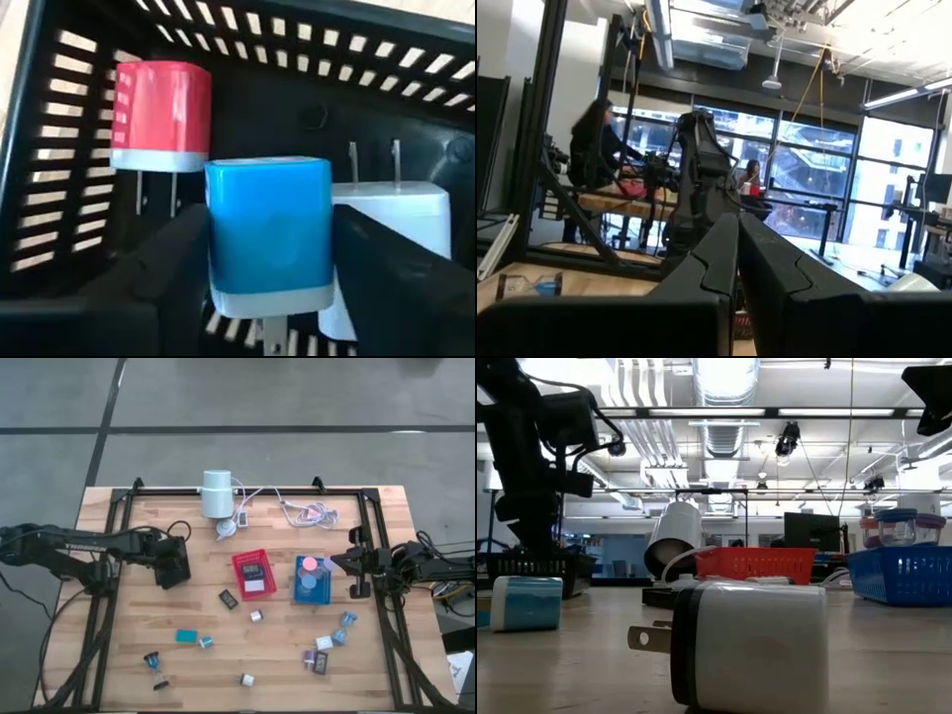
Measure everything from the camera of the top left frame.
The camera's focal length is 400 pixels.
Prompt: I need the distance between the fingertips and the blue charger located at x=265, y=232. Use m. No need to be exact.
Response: approximately 0.02 m

